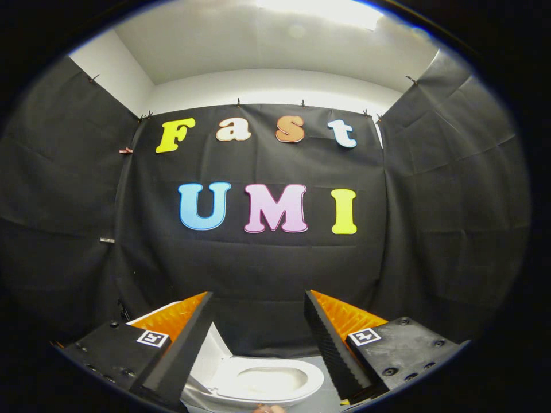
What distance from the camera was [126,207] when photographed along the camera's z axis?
0.96 metres

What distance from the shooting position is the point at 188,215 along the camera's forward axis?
0.99 m

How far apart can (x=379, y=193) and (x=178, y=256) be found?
133.5 cm

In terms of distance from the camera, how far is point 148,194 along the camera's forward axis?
1012mm

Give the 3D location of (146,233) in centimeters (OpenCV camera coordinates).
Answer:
(-77.5, 17.7, 93.0)

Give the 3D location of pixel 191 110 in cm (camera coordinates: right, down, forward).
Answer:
(-73.4, -100.3, 137.0)

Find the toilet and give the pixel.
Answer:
[262,385]

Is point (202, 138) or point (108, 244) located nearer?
point (108, 244)

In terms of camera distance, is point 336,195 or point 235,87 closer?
point 336,195

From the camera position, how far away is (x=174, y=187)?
1.05 m

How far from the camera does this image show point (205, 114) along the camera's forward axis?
1.34 m

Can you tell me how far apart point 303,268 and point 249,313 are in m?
0.42

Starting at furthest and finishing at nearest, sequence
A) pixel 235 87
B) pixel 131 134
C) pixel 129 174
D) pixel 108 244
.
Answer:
1. pixel 235 87
2. pixel 131 134
3. pixel 129 174
4. pixel 108 244

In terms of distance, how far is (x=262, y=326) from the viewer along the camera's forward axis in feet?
2.82

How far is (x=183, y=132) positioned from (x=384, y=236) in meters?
1.69

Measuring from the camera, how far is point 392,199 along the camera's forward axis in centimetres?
110.3

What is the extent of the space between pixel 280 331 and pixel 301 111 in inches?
72.28

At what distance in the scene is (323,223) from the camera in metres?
1.05
